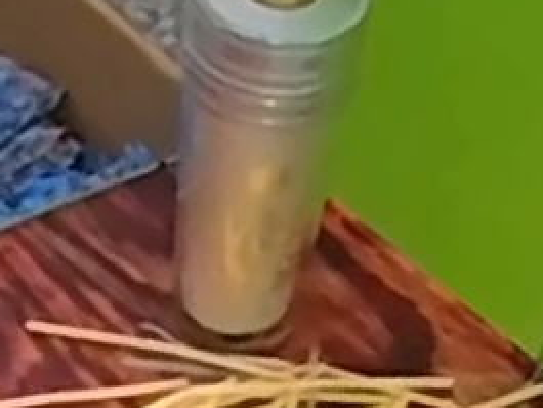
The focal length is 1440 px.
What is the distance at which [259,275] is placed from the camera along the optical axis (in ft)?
2.132

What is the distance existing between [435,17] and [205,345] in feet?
0.733

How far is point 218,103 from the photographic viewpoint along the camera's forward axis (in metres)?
0.578

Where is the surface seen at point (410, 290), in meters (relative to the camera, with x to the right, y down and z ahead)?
(0.069, 0.043, 0.717)

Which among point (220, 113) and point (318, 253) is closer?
point (220, 113)

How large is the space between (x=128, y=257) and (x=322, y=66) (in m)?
0.191

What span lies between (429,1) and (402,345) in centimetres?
18.7

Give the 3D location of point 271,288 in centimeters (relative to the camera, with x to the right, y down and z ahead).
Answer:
(0.0, 3.8, 65.6)

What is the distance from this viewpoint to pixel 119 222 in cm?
71.1

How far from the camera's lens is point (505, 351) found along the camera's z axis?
68.4cm

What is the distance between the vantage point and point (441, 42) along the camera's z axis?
765 millimetres

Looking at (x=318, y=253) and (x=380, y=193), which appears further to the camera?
(x=380, y=193)

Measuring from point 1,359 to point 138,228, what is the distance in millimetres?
104

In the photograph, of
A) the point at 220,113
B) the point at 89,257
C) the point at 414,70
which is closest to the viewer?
the point at 220,113

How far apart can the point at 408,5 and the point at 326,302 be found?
0.563 ft

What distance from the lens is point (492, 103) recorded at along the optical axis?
77.2 cm

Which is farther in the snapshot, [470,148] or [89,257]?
[470,148]

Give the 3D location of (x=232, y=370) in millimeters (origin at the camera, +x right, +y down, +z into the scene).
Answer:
(-18, 75, 646)

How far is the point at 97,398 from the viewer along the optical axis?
627mm

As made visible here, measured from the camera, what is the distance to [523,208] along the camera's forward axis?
779 millimetres

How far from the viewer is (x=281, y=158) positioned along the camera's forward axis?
1.950 ft

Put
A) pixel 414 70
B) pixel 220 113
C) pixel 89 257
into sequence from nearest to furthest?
pixel 220 113 → pixel 89 257 → pixel 414 70

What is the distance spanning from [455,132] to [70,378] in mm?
260
